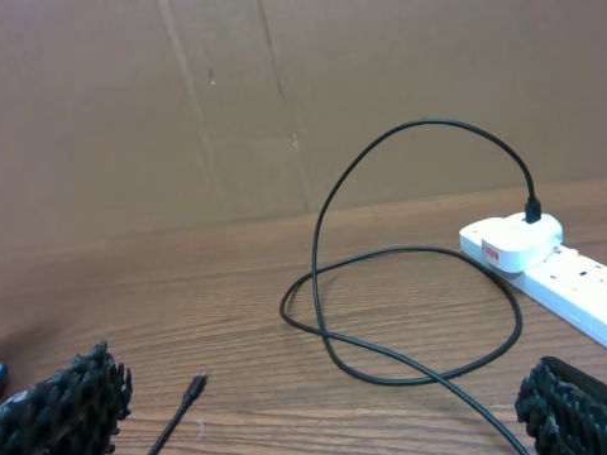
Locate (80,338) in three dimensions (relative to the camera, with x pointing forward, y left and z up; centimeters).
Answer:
(48.8, 25.4, -12.7)

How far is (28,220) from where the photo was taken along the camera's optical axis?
2.621 ft

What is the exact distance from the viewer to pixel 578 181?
0.545m

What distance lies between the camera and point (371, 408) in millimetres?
302

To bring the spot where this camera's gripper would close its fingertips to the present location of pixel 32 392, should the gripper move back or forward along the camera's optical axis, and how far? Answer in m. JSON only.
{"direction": "back", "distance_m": 0.020}

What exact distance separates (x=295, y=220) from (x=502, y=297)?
0.350 m

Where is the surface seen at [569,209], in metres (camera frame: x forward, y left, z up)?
(0.485, -0.332, 0.023)

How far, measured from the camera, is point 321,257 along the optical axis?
52.4cm

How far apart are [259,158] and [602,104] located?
1.587ft

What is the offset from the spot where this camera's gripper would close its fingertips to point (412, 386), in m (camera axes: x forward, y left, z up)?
(0.216, -0.078, -0.088)

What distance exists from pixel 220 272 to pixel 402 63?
370 mm

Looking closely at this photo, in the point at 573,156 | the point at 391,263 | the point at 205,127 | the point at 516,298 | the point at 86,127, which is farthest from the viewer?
the point at 86,127

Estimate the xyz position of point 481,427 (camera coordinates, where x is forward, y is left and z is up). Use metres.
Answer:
(0.267, -0.120, -0.135)

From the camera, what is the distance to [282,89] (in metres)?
0.593

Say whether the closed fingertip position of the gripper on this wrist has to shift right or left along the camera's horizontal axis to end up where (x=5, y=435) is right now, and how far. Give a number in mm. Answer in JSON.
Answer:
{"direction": "left", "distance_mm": 51}

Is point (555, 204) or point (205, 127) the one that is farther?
point (205, 127)

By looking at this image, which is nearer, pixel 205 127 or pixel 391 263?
pixel 391 263

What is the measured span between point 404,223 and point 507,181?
172 mm

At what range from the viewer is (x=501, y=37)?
502mm

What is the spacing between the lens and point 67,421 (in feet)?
0.252

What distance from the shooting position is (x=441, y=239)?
1.615 ft

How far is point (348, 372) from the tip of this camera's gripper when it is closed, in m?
0.262

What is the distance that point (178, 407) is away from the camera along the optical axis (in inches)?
13.87

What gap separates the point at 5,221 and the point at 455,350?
33.30 inches

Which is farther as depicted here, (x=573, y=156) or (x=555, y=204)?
(x=573, y=156)

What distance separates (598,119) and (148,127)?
65.5cm

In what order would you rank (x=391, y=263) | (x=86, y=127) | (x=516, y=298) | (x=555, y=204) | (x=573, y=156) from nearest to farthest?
1. (x=516, y=298)
2. (x=391, y=263)
3. (x=555, y=204)
4. (x=573, y=156)
5. (x=86, y=127)
